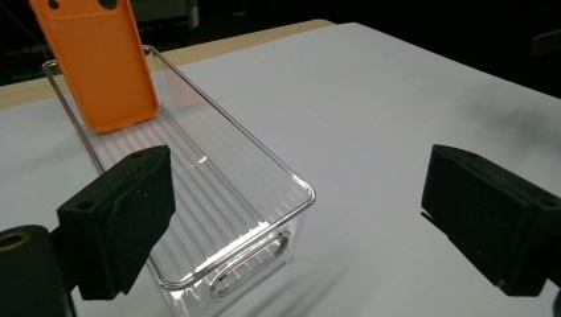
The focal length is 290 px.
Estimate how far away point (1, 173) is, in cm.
25.0
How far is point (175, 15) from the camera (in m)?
1.64
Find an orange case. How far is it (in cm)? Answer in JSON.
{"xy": [99, 62], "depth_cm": 27.7}
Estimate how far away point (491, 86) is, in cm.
50.8
